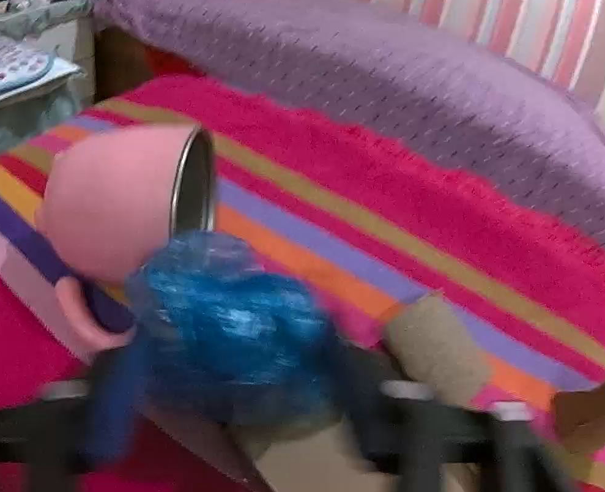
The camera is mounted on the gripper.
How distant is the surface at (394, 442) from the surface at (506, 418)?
Just about 0.029 meters.
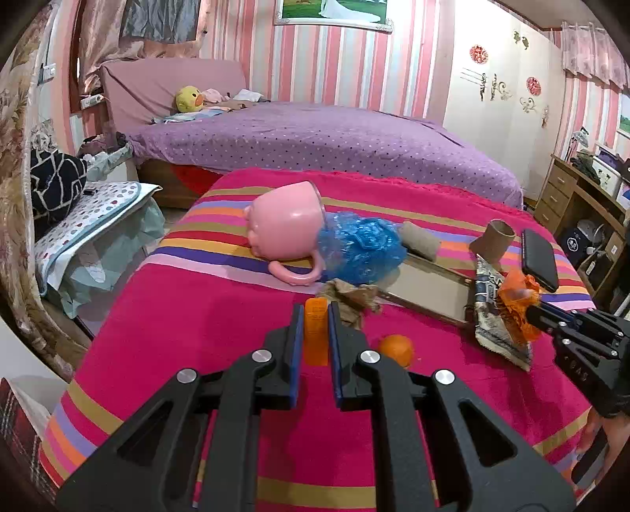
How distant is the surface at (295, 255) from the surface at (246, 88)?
Just about 3.049 meters.
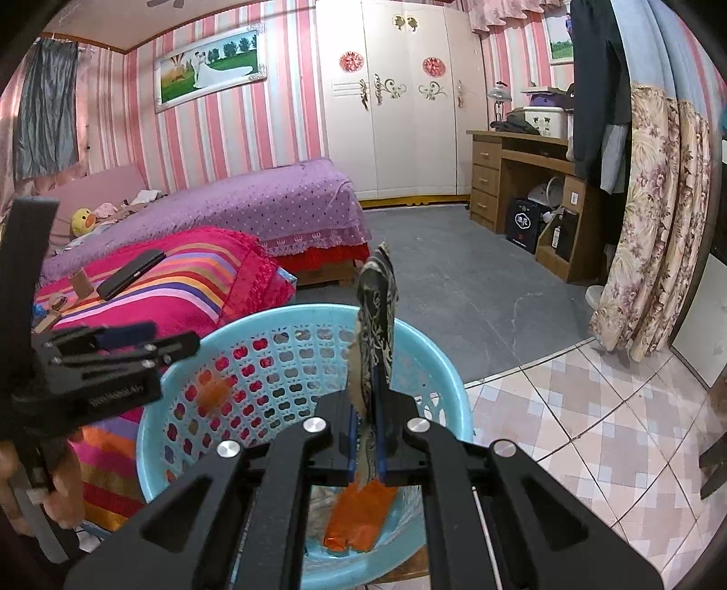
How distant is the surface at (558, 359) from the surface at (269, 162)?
Just about 2.973 meters.
